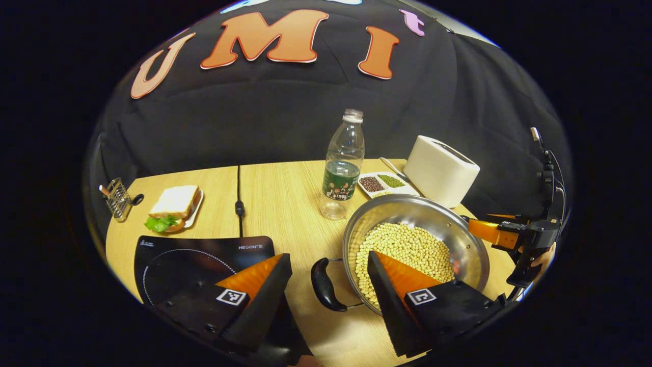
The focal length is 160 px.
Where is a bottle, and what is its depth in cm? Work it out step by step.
Pixel: (345, 156)
Edges: (325, 161), (360, 168)
Span in pixels = √((360 - 325)² + (168 - 161)²) = 36 px
Real span ≈ 4.9 cm
Distance from the camera = focal length · real span / span in pixels = 160 · 4.9 / 36 = 21.8 cm
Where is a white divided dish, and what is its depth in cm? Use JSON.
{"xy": [406, 189], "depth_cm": 38.7}
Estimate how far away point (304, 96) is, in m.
0.426
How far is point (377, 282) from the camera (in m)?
0.101
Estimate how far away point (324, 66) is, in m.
0.376
